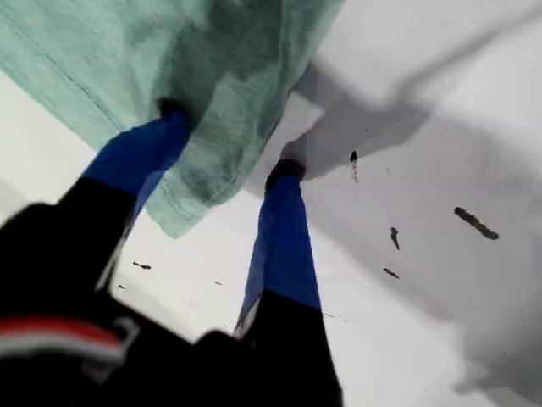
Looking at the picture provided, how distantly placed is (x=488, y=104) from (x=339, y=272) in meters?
0.082

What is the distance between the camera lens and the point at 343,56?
0.348 ft

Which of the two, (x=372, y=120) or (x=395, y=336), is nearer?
(x=372, y=120)

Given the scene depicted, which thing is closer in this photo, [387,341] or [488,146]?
[488,146]

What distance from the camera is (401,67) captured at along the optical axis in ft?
0.335

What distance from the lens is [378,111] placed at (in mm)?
112

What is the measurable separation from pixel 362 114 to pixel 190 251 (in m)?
0.111

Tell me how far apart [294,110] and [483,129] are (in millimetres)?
50

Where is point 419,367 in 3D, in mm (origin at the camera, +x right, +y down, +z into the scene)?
(65, 71, 180)

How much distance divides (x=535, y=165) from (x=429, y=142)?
0.084ft

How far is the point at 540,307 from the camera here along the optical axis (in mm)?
134

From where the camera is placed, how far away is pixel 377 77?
10.6cm

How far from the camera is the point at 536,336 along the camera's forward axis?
0.142 metres

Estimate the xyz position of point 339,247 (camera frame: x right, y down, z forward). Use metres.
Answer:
(0.026, 0.016, 0.152)

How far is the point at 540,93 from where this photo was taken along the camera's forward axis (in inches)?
3.71

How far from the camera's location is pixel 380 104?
110mm

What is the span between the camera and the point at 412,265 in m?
0.144

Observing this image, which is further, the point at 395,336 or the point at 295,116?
the point at 395,336

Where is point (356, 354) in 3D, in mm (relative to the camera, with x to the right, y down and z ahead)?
(41, 70, 193)

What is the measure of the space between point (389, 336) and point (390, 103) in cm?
10.6

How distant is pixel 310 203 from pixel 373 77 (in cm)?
5.1
